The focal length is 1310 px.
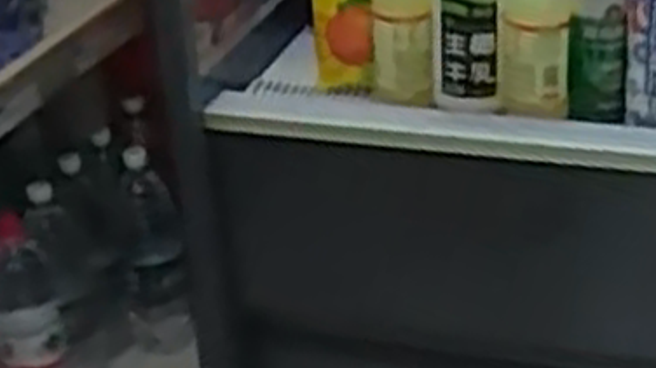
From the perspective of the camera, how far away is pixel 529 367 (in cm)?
134.3

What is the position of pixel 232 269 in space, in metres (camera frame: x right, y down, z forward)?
(-0.103, 0.093, 1.446)

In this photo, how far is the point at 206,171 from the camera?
138.5cm

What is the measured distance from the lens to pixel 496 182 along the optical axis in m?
1.239

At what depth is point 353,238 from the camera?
134.4 cm

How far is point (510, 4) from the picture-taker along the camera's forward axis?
1.309 metres

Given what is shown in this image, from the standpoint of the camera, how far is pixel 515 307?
132.2 centimetres

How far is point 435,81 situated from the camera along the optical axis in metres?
1.294

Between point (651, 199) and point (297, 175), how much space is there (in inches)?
14.03

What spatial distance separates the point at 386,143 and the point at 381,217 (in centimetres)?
9.1

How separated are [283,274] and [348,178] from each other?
0.507 ft

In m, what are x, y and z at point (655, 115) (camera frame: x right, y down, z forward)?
(0.312, -0.065, 1.226)

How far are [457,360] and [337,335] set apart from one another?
0.434 feet

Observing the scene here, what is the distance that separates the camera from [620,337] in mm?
1291

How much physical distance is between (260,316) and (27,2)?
62.5 cm

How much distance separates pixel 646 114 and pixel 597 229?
0.120 metres

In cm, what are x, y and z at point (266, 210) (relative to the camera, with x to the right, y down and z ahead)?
(-6.3, 2.7, 136.2)

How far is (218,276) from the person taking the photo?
1.480 m
